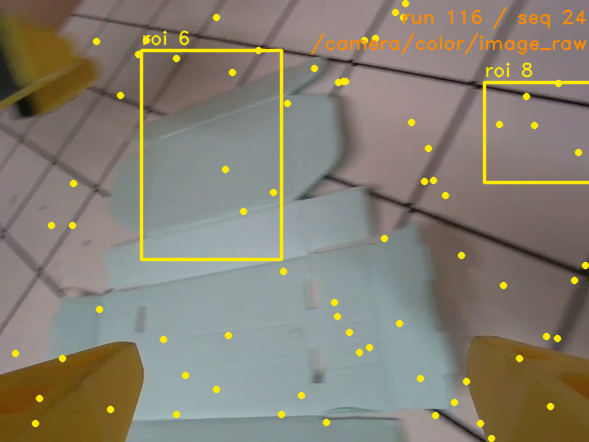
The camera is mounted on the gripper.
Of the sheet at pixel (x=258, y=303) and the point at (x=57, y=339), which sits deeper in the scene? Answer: The point at (x=57, y=339).
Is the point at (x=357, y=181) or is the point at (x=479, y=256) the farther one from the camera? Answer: The point at (x=357, y=181).
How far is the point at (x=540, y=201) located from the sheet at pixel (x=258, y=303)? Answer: 18.7 centimeters.
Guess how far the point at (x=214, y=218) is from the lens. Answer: 29.8 centimeters.
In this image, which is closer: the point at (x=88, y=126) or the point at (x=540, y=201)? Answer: The point at (x=540, y=201).
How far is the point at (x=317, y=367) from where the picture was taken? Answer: 22.4 centimeters.
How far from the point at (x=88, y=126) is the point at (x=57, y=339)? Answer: 24.3 centimeters.
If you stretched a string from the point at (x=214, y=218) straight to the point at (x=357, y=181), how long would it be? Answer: 12.0 centimeters.
